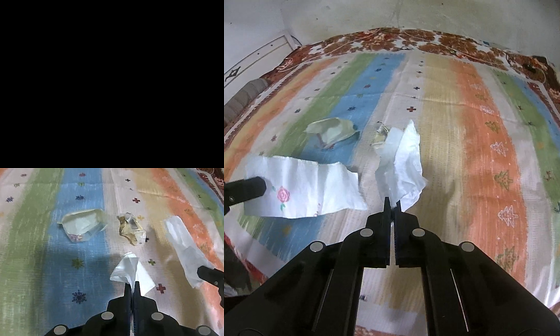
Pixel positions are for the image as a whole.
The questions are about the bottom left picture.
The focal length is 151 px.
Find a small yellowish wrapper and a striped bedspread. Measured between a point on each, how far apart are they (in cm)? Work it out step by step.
Small yellowish wrapper: at (133, 232), depth: about 29.7 cm
Striped bedspread: at (36, 216), depth: about 26.4 cm
Difference across the image: about 20.7 cm
Depth difference = 29.7 - 26.4 = 3.3 cm
Straight-line distance = sqrt(difference across the image^2 + depth difference^2) = sqrt(20.7^2 + 3.3^2) = 21.0 cm
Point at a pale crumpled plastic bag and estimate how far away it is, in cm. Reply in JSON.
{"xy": [84, 225], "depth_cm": 26.5}
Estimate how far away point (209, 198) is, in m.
0.601
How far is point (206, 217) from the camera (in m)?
0.482
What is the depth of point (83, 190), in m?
0.349
